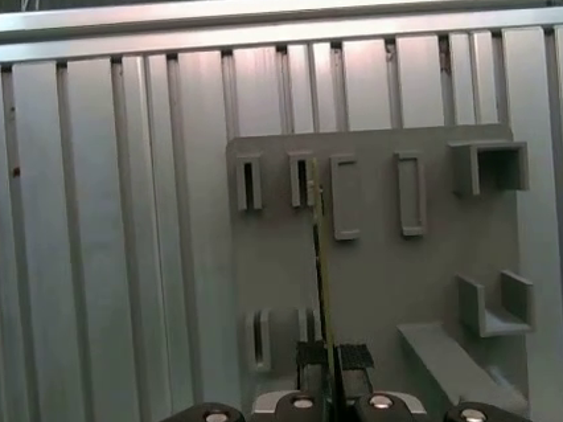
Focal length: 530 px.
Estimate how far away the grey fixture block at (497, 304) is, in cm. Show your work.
Real size ≈ 5.0 cm
Edge pixels: (458, 308), (533, 301)
Size in the image = √((533 − 458)² + (308 − 301)²) = 75 px
Distance from the camera = focal length × real size ÷ size in the image = 530 × 5.0 ÷ 75 = 35.3 cm
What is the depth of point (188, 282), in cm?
38.1
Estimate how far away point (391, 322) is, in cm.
37.5
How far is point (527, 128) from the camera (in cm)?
38.5
